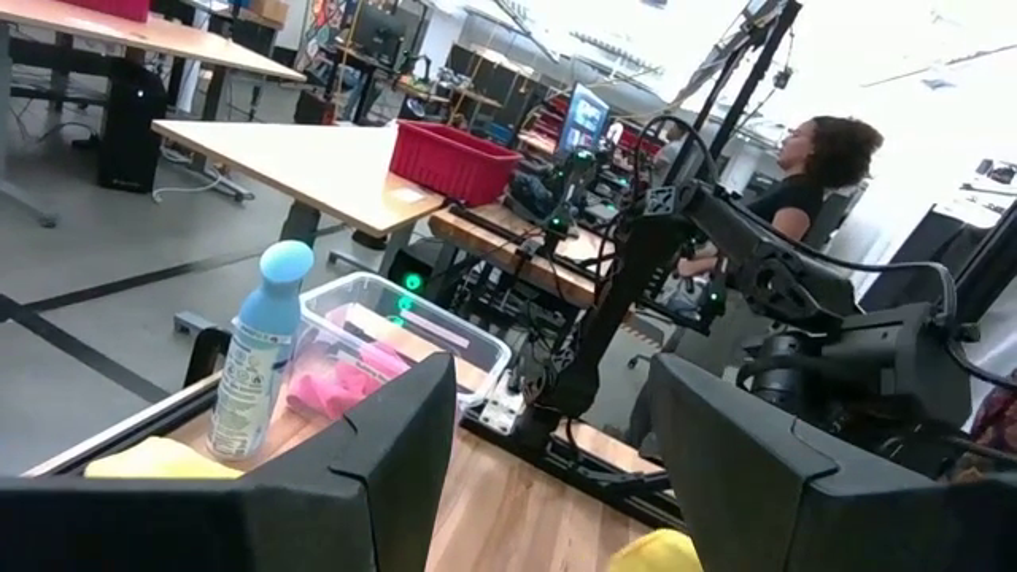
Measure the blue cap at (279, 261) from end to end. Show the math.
Physical size ≈ 4.8 cm
Endpoints: (261, 261), (313, 261)
Apparent size = 313 - 261 = 52 px
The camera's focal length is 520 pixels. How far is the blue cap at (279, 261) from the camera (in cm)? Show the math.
Depth = focal length * physical size / apparent size = 520 * 4.8 / 52 = 48.0 cm
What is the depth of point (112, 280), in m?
2.179
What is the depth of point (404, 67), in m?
5.143
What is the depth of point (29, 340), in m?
1.707
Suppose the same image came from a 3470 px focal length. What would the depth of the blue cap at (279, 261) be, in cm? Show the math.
Depth = focal length * physical size / apparent size = 3470 * 4.8 / 52 = 320.3 cm
